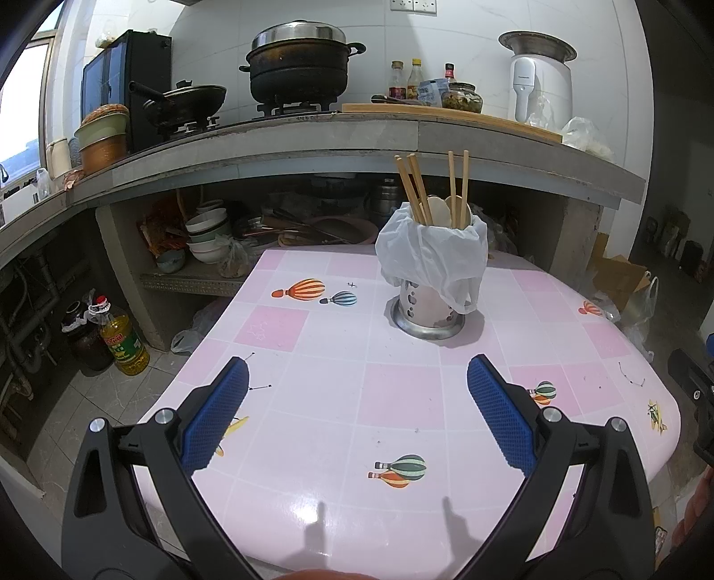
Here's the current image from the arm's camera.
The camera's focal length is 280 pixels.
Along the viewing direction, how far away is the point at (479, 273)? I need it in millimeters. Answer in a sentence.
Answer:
Looking through the camera, the point at (479, 273) is about 328 mm away.
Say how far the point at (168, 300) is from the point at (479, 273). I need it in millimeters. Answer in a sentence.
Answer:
The distance separating the point at (168, 300) and the point at (479, 273) is roughly 1125 mm.
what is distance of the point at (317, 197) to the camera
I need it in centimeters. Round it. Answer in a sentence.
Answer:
The z-distance from the camera to the point at (317, 197) is 91 cm.
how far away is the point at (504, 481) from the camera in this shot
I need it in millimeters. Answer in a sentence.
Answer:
Along the camera's viewing axis, the point at (504, 481) is 195 mm out.
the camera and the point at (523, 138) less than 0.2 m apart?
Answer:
nope
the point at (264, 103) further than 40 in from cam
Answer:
nope
